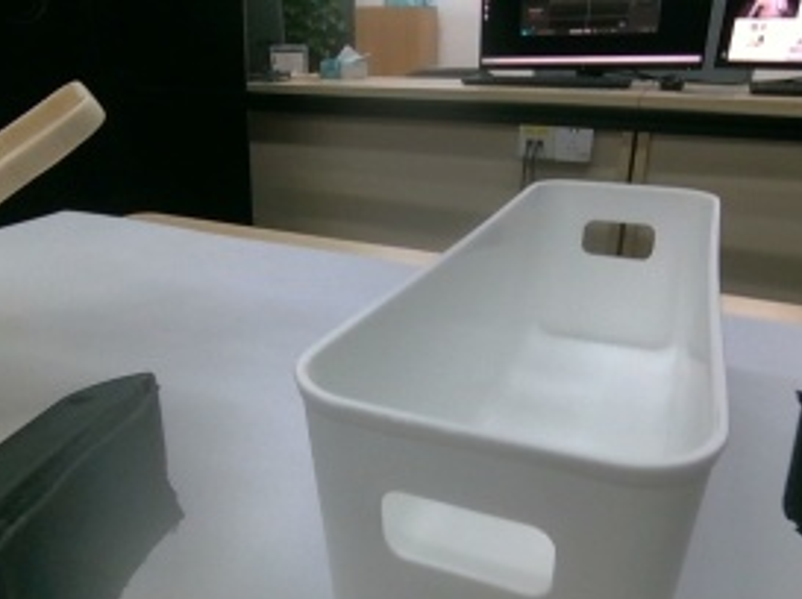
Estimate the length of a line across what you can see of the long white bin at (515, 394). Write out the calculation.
True span ~ 9.1 cm
Edges: (315, 453), (723, 436)
Span in pixels = sqrt((723 - 315)**2 + (453 - 436)**2) = 408 px
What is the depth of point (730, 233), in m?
1.423
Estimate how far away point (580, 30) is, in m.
1.686
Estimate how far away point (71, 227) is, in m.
0.636
